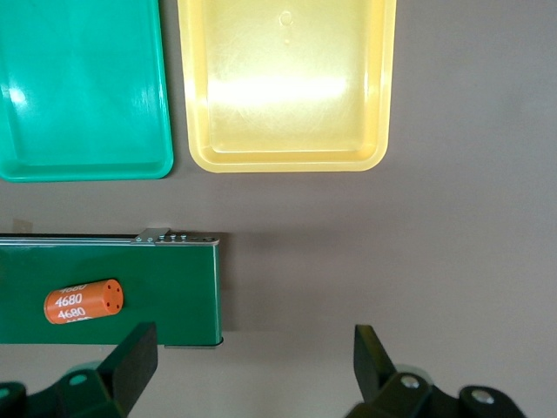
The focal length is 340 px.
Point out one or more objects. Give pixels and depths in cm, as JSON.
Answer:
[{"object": "yellow tray", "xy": [288, 95], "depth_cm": 45.7}]

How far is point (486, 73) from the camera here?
0.446 meters

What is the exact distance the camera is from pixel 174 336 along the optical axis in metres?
0.473

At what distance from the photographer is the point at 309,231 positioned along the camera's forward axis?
50.0 centimetres

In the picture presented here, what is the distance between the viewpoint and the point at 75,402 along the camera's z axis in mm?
95

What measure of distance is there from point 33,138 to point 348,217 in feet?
1.521

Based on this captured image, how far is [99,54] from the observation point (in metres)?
0.446

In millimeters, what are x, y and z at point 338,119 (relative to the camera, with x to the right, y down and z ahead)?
(80, -125, 465)

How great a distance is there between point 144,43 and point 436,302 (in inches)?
22.25

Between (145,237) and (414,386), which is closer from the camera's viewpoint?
(414,386)

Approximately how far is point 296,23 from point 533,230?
45.2cm

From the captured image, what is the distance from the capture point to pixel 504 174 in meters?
0.478

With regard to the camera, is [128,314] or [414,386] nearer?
[414,386]

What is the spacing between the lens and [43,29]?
43.9cm

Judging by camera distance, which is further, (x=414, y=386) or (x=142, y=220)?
(x=142, y=220)

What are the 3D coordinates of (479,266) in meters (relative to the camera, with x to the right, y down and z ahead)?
(0.303, 0.086, 0.511)

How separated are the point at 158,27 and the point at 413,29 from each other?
1.078 feet

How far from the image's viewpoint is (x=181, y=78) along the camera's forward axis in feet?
1.482
